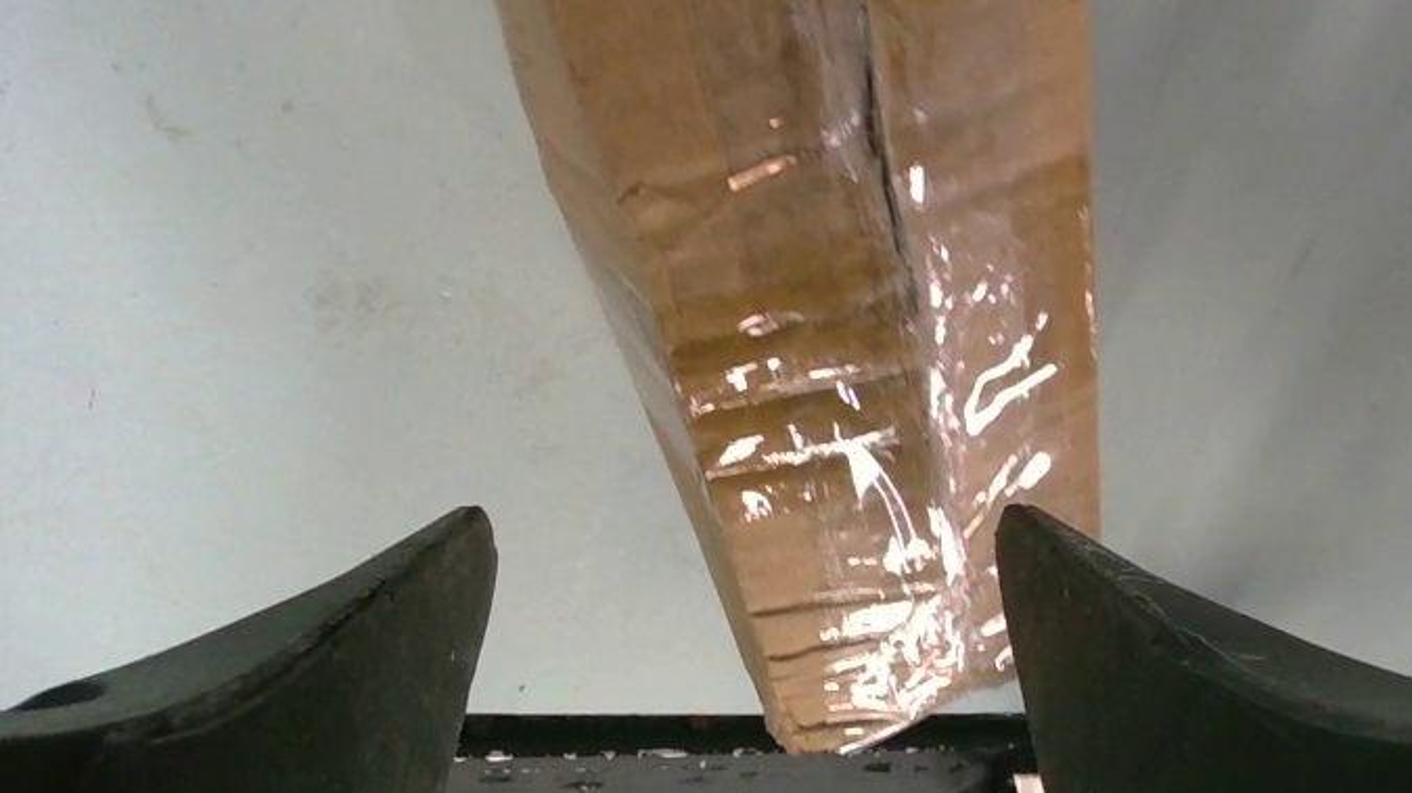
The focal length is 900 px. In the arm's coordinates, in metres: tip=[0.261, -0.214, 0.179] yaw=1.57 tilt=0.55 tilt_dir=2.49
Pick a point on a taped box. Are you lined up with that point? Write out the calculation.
Taped box: pixel (806, 78)
Where the gripper would land: (732, 509)
Error right in the image ≈ 0.010 m
Error up in the image ≈ 0.070 m
Image right, in the arm's axes = (cos(yaw), sin(yaw)) = (cos(1.57), sin(1.57)) = (0.001, 1.000)
Image up, in the arm's axes = (-sin(yaw), cos(yaw)) = (-1.000, 0.001)
Move = error right · image right + error up · image up = 0.010 · (0.001, 1.000) + 0.070 · (-1.000, 0.001) = (-0.070, 0.010) m
Target = tip + move = (0.261, -0.214) + (-0.070, 0.010) = (0.191, -0.204) m
Distance to move = √((-0.070)² + 0.010²) = 0.071 m
Lined up (within 0.02 m)? 0.071 ≥ 0.02, so no
